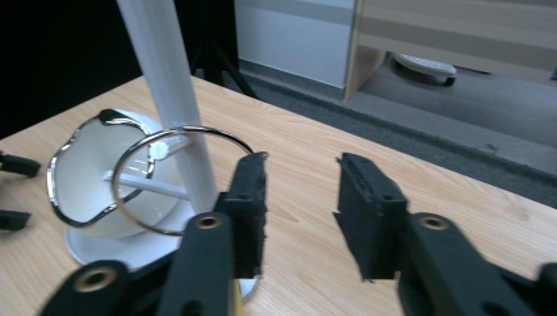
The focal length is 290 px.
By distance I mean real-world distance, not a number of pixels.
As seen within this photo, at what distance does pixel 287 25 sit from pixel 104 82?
97.9 cm

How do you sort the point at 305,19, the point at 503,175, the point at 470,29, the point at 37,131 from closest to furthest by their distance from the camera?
the point at 37,131 → the point at 470,29 → the point at 503,175 → the point at 305,19

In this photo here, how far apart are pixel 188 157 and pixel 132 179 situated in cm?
4.4

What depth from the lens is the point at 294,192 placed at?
1.204ft

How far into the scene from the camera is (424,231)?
0.210ft

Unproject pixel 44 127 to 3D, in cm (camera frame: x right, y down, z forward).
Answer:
(-40.7, -5.3, 49.3)

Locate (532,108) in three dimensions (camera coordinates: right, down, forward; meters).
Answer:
(1.403, -0.270, 1.561)

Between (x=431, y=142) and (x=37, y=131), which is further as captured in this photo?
(x=431, y=142)

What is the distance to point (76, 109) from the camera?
0.53 metres

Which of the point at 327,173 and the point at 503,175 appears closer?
the point at 327,173

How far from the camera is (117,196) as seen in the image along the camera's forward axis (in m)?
0.16

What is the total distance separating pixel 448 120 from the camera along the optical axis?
1494mm

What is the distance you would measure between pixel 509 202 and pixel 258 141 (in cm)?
34.1

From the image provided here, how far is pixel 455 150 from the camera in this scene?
135.3 centimetres

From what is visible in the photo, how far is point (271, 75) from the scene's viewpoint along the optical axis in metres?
1.86

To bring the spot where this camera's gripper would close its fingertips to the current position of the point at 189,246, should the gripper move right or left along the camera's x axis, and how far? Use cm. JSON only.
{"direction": "left", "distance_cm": 2.7}

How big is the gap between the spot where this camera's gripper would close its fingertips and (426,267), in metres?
0.06

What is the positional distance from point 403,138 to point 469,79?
81.1 centimetres

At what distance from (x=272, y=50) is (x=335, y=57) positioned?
419 mm

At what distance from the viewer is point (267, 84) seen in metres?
1.87

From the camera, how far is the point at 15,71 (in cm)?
84.9

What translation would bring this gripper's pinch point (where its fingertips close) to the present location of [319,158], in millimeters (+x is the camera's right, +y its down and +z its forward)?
(52, -5, 303)

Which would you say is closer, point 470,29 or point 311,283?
point 311,283

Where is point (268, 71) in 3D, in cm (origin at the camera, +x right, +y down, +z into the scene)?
(-6.1, -55.9, 186.3)

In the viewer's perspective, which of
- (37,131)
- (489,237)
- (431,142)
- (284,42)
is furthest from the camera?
(284,42)

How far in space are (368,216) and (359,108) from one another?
63.19 inches

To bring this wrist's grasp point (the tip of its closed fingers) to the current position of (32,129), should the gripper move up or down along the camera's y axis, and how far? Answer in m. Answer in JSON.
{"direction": "up", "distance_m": 0.055}
